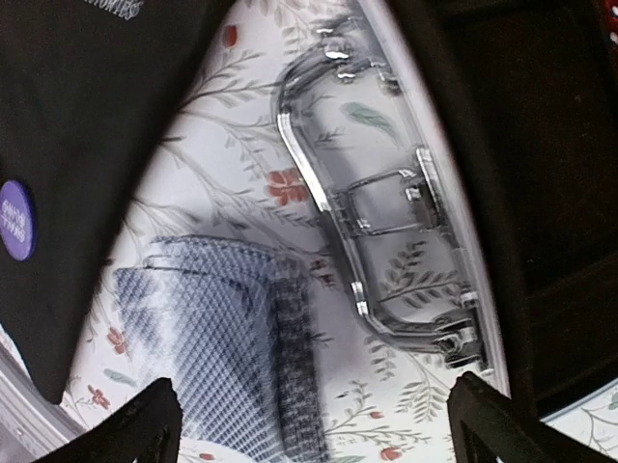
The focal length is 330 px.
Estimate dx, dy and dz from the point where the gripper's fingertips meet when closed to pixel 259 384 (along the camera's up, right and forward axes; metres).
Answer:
(-0.002, -0.019, 0.012)

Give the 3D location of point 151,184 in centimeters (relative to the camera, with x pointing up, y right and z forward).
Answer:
(1.9, -6.6, 12.4)

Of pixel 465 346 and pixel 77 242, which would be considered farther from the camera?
pixel 77 242

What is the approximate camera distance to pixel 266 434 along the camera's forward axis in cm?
10.6

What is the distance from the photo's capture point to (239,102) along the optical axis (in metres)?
0.113

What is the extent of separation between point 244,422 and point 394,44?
13.2cm

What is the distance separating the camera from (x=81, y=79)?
0.111 m

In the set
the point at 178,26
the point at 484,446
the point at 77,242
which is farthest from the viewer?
the point at 77,242

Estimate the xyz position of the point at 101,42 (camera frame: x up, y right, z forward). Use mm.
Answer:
(80, -89, 105)

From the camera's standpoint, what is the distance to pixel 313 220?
0.119 meters

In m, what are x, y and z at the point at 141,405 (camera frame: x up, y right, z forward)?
(-0.048, -0.046, 0.073)

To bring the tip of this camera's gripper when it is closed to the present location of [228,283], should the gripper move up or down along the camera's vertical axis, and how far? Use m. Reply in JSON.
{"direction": "up", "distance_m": 0.035}

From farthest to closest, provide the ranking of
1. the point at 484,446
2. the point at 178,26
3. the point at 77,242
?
the point at 77,242
the point at 178,26
the point at 484,446

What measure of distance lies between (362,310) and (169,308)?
0.234 ft

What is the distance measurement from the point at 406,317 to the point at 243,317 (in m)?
0.062

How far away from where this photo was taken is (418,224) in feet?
0.372

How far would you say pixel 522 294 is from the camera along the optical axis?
77 millimetres

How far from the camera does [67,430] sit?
189 mm

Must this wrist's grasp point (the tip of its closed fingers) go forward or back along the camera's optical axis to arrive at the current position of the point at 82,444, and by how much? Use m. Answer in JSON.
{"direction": "back", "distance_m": 0.041}

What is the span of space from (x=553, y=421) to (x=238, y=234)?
14.8 cm

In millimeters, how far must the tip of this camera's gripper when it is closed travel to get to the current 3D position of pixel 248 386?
26

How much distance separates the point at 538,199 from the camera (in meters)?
0.096

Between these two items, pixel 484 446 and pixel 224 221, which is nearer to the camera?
pixel 484 446

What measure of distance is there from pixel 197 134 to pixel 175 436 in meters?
0.108

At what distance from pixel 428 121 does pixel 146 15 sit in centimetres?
11.1

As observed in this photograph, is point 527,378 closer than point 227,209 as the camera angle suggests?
Yes

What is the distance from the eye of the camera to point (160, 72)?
0.337 ft
